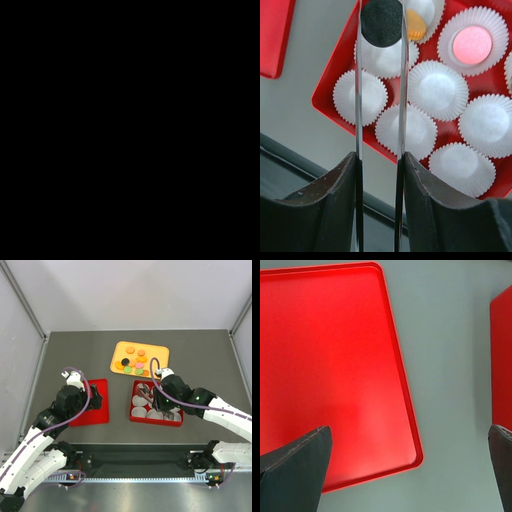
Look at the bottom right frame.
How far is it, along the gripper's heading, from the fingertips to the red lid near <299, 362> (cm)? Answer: 14.0 centimeters
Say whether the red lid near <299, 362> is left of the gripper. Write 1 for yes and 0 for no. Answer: 1
